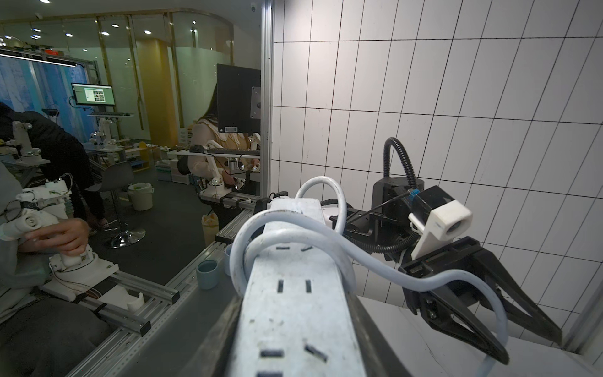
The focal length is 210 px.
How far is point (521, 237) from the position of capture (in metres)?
0.62

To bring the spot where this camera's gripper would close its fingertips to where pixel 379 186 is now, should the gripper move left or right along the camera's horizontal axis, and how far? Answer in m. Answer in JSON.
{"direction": "right", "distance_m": 0.137}

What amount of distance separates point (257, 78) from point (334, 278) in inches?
34.03

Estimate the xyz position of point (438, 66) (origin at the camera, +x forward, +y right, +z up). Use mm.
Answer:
(548, 380, 296)

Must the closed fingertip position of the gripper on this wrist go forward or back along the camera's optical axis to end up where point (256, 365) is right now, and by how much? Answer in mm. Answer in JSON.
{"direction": "back", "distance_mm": 31}

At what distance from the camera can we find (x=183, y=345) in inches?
22.85

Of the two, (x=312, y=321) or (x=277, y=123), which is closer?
(x=312, y=321)

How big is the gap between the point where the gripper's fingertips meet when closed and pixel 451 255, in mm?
252

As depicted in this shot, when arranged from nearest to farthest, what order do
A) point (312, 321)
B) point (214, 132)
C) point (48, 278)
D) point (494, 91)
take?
point (312, 321) < point (494, 91) < point (48, 278) < point (214, 132)

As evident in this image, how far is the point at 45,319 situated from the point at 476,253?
3.247 ft

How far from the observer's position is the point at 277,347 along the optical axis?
0.228ft

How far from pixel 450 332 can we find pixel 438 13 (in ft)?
2.11

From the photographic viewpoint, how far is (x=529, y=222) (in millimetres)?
599

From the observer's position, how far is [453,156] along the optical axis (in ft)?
1.97

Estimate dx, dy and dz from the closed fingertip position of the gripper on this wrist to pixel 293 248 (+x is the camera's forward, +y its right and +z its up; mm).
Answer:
(19, -1, 21)

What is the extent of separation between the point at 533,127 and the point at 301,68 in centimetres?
62.5

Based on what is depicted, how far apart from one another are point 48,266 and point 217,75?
2.648 feet

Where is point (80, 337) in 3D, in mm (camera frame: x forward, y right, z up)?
(562, -569, -372)

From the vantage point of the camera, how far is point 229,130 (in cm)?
86.3

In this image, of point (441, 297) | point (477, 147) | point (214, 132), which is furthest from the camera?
point (214, 132)

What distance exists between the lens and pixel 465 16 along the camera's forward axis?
1.659ft

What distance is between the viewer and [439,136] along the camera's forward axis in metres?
0.59

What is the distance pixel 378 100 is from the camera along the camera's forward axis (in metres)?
0.61

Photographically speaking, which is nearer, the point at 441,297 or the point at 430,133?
the point at 441,297

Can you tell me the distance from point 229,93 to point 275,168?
33.0cm

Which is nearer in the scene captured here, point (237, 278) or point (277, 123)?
point (237, 278)

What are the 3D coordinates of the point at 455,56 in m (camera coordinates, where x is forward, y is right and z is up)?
(0.533, 0.412, 0.311)
